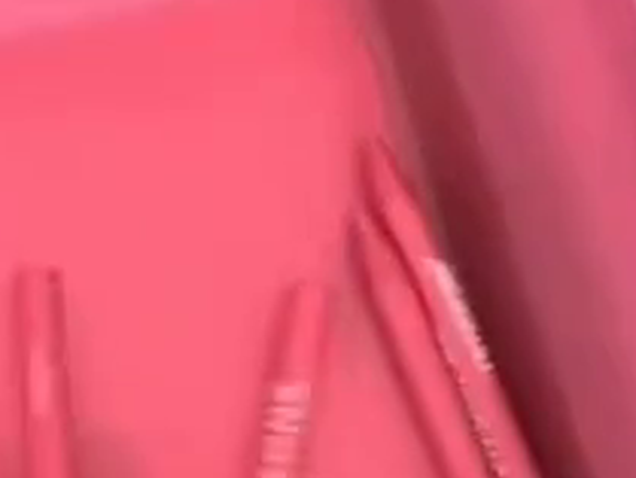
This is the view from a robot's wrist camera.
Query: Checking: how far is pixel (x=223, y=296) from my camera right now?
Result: roughly 17.9 cm
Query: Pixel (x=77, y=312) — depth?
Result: roughly 17.2 cm
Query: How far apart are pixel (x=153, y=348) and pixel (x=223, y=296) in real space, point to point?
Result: roughly 1.6 cm
